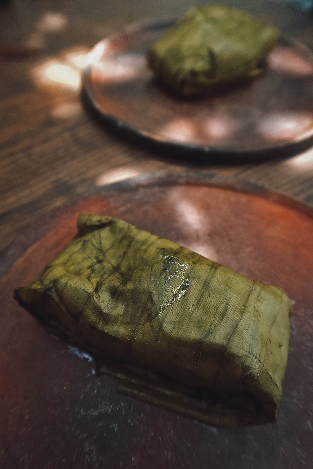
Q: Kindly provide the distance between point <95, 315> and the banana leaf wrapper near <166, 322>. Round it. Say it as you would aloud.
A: four centimetres
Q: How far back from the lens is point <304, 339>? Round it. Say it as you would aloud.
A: twenty-eight centimetres
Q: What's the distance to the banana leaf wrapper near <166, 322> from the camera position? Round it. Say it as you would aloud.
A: twenty-six centimetres
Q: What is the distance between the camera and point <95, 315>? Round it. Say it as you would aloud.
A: twenty-seven centimetres
